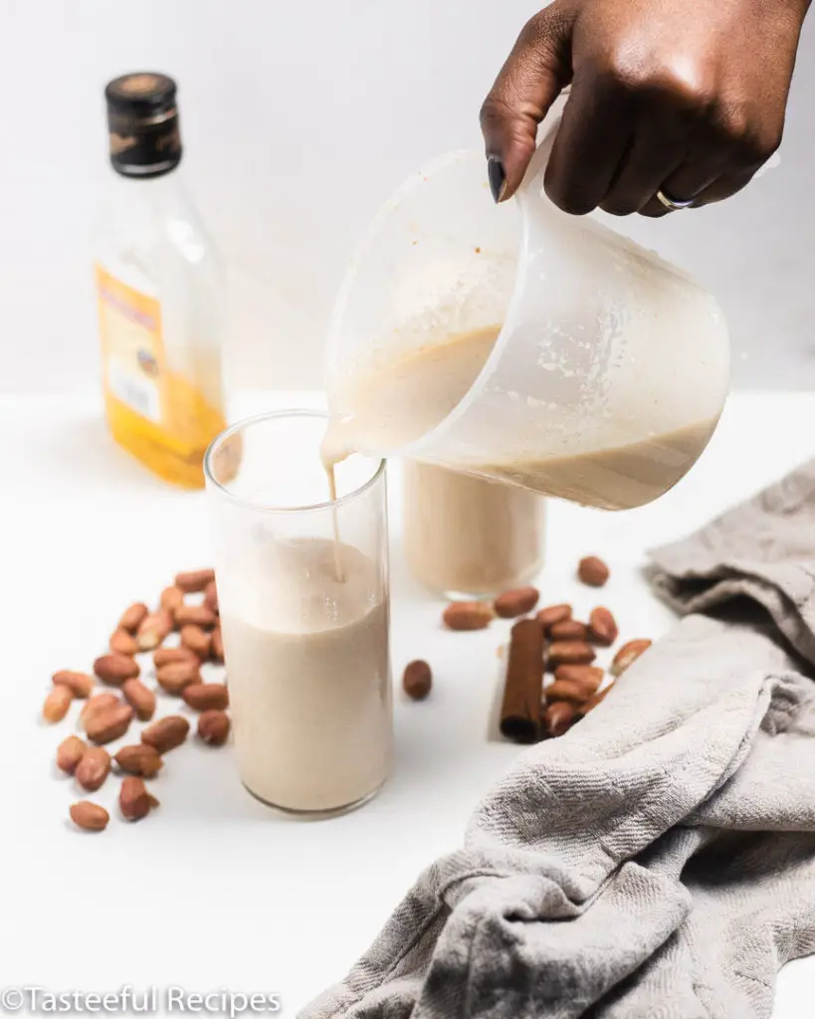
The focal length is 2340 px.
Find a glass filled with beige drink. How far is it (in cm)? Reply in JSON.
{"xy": [303, 612], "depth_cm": 81.4}
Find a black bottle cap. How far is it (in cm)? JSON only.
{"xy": [142, 124], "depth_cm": 92.7}
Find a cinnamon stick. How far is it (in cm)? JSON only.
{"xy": [523, 684], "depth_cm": 88.2}
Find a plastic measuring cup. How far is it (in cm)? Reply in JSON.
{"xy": [554, 348], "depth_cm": 75.1}
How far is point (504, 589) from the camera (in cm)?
95.4
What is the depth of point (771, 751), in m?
0.808
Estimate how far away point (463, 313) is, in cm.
85.3
